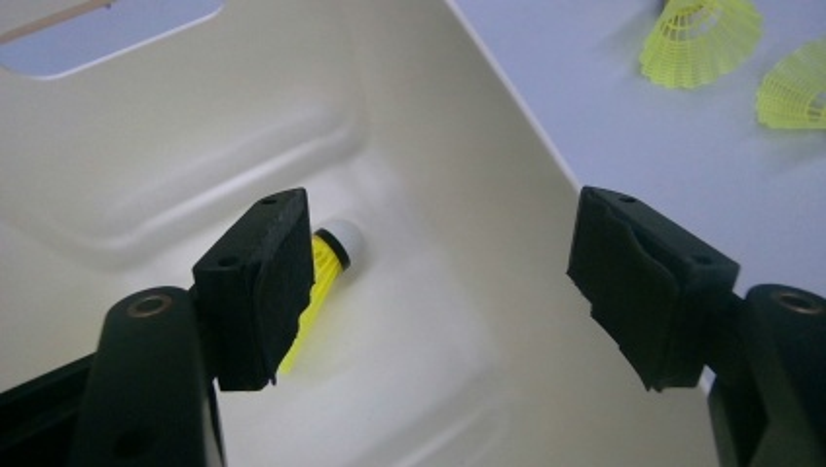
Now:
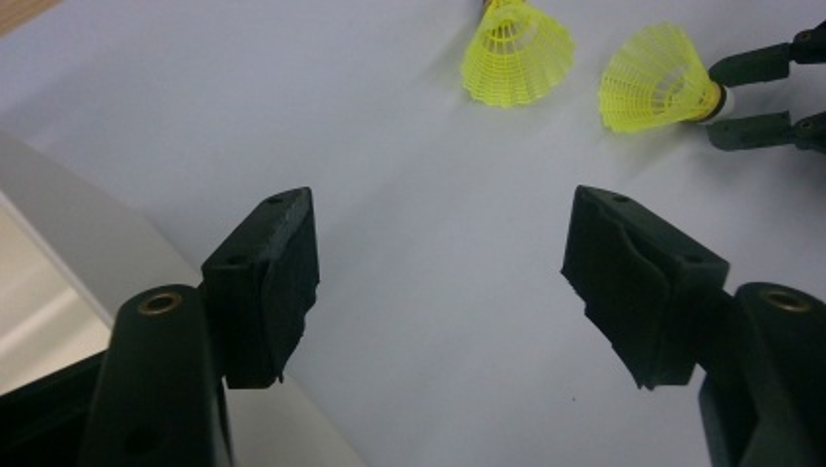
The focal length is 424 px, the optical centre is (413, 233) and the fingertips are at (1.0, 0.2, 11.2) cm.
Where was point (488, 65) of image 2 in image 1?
[660, 48]
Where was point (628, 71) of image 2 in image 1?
[791, 76]
